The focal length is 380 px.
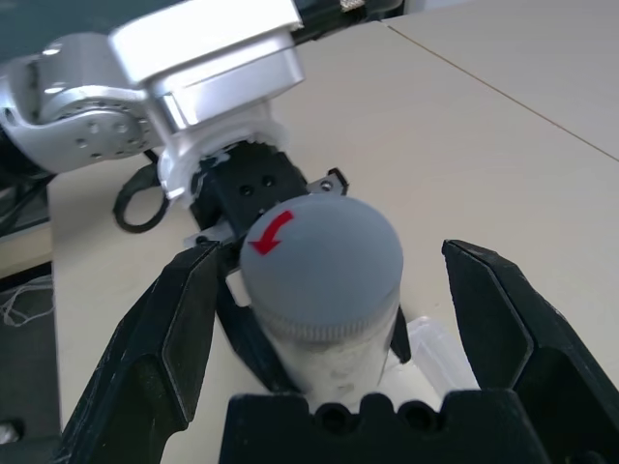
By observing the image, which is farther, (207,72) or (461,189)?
(461,189)

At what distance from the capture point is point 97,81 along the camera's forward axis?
0.203 metres

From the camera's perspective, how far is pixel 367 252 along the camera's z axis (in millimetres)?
117

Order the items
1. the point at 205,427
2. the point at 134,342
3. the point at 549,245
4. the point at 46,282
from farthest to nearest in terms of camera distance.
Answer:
the point at 46,282 → the point at 549,245 → the point at 205,427 → the point at 134,342

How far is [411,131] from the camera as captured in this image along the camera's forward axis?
504 mm

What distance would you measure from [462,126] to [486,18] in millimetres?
451

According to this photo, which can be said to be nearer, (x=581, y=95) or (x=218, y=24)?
(x=218, y=24)

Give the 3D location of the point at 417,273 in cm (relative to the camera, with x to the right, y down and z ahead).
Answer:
(10.3, 3.8, 34.7)

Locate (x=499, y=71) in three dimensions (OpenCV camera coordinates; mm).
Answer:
(320, -263, 619)

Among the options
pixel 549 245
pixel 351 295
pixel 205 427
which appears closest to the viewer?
pixel 351 295

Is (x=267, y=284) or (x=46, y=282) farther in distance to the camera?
(x=46, y=282)

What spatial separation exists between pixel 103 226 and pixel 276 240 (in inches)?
13.45

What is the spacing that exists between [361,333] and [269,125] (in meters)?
0.118

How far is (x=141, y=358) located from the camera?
7.5cm

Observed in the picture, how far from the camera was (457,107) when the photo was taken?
1.781 ft

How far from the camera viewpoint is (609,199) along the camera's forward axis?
0.398 m

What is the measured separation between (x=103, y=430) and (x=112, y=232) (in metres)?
0.372

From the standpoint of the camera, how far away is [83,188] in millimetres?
448

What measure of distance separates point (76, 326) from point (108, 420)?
29.7cm

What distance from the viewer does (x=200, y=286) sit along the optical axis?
4.15 inches

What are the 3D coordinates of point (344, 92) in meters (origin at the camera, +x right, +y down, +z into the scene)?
(0.064, -0.217, 0.592)

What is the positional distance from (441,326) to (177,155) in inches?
8.71

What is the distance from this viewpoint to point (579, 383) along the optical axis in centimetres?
7.0
